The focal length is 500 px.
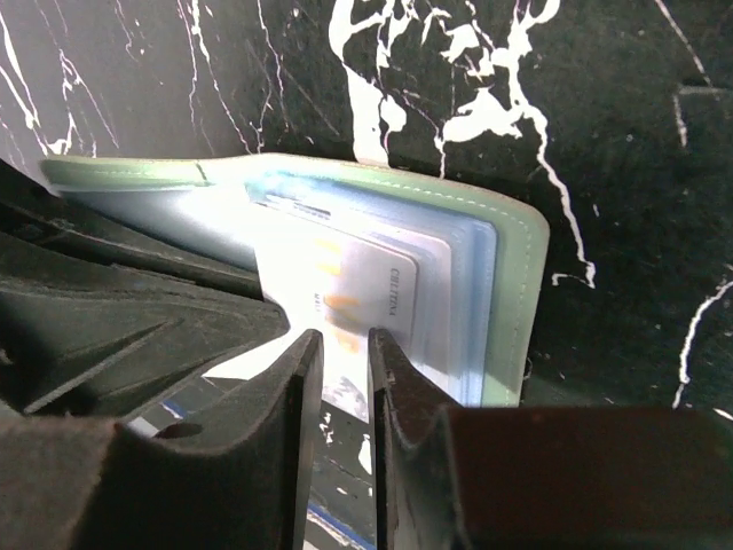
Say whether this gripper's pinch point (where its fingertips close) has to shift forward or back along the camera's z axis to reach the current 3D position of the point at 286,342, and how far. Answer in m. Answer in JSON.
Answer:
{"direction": "forward", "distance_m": 0.031}

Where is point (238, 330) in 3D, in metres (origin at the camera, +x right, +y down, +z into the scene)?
(-0.042, 0.018, 0.164)

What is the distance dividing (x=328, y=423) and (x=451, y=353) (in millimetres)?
113

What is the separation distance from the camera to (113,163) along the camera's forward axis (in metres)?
0.150

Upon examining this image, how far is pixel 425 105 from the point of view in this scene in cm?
11.9

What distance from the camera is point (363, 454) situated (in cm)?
23.0

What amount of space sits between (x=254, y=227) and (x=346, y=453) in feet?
0.440

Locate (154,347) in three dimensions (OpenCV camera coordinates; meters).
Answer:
(-0.067, 0.023, 0.156)

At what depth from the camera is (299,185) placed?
143 mm

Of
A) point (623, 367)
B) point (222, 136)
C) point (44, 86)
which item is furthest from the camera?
point (44, 86)

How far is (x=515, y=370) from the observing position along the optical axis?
139mm

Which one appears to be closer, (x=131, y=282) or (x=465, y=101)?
(x=465, y=101)

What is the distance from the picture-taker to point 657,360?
4.67 inches

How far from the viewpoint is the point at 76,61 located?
0.643 ft

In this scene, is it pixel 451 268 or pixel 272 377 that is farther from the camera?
pixel 451 268

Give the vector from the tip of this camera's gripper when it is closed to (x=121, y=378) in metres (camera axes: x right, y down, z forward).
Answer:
(-0.072, 0.014, 0.010)

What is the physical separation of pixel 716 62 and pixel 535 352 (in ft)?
0.266

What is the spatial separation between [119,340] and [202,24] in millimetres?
98

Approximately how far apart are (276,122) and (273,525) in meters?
0.112

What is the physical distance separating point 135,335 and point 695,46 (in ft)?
0.504

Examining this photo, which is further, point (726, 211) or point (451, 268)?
point (451, 268)

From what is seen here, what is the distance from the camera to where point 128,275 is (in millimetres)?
142

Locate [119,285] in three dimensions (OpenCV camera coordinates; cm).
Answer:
(-6.9, 0.3, 13.8)

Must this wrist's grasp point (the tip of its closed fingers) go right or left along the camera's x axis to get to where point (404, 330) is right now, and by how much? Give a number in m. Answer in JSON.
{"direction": "right", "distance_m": 0.018}

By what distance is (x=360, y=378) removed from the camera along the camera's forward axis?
170 millimetres

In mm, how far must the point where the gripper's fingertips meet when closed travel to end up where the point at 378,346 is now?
26

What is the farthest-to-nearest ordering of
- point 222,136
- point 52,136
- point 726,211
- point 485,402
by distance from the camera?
point 52,136 → point 222,136 → point 485,402 → point 726,211
